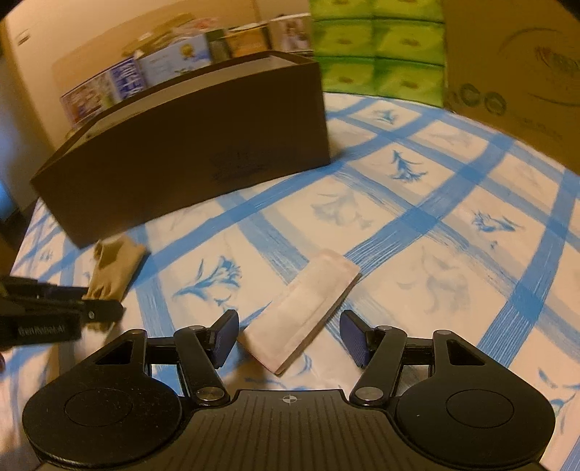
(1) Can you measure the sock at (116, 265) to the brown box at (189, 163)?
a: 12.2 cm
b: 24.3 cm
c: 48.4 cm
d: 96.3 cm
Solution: a: 12.2 cm
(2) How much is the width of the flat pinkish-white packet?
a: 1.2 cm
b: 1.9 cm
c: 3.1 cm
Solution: c: 3.1 cm
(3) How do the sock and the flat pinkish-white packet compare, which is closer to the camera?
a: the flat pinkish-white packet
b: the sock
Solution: a: the flat pinkish-white packet
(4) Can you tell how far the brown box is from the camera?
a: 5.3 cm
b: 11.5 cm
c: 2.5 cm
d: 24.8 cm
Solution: d: 24.8 cm
